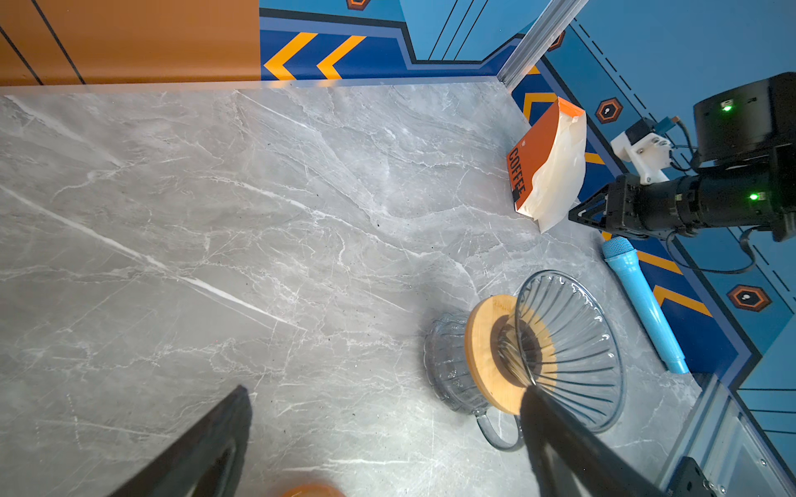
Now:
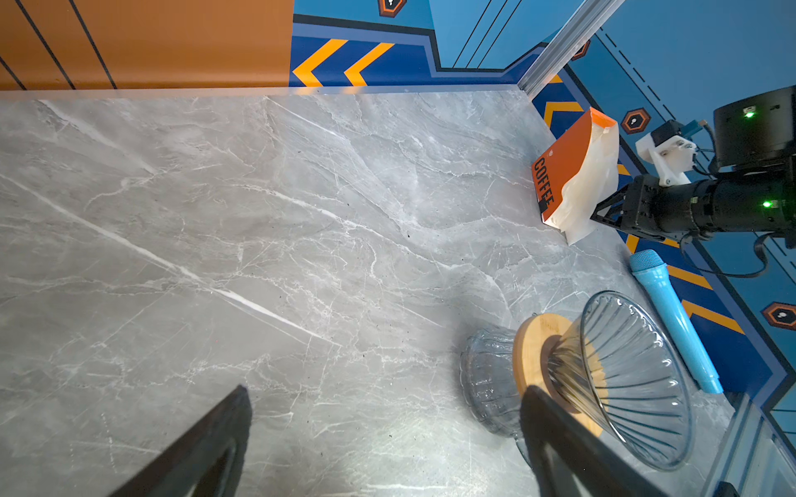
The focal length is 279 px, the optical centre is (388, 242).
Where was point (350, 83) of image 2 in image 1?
[323, 76]
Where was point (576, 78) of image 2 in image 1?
[553, 69]
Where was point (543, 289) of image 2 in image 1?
[513, 276]
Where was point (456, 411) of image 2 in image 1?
[420, 391]
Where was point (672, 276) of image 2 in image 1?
[642, 261]
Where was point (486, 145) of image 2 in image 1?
[461, 136]
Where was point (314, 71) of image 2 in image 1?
[285, 64]
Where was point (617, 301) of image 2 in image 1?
[559, 279]
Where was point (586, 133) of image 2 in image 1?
[554, 123]
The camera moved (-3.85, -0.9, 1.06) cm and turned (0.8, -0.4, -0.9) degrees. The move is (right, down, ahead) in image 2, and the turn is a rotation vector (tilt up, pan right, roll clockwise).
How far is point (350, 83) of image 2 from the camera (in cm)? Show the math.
In image 1: (323, 76)
Lens distortion: small, but non-square pixels can throw off triangulation
Depth by eye ~ 47.4 cm
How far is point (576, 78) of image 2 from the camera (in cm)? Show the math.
In image 1: (553, 69)
Lens distortion: small, but non-square pixels can throw off triangulation
Depth by eye ~ 62.7 cm
